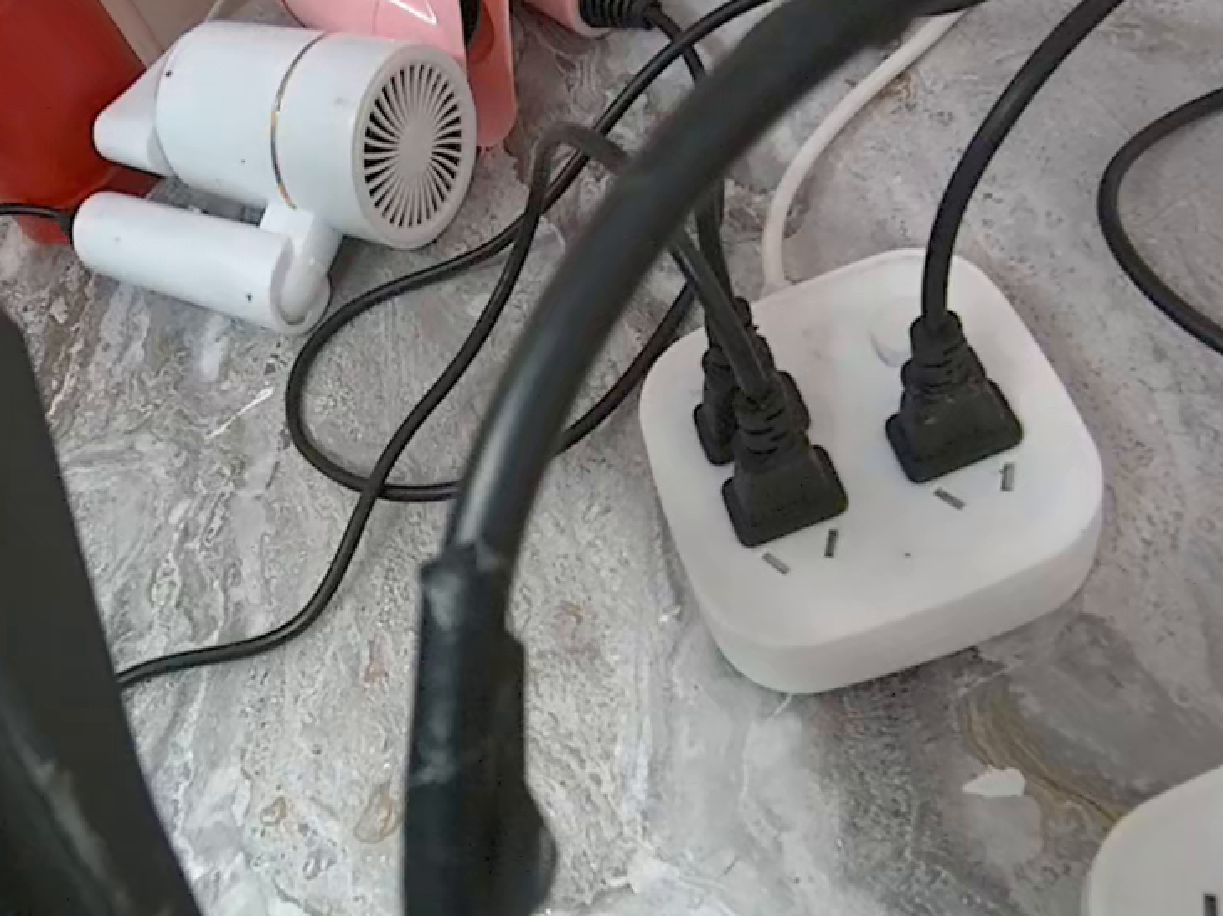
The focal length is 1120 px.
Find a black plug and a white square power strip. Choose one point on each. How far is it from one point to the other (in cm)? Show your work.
Black plug: at (950, 421), depth ≈ 25.8 cm
White square power strip: at (939, 560), depth ≈ 25.3 cm
Offset in the image plane ≈ 3.0 cm
Depth offset = 25.8 − 25.3 = 0.5 cm
Distance = √(offset in the image plane² + depth offset²) = √(3.0² + 0.5²) = 3.0 cm
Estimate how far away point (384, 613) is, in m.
0.341
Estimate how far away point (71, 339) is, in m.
0.471
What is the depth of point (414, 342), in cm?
39.5
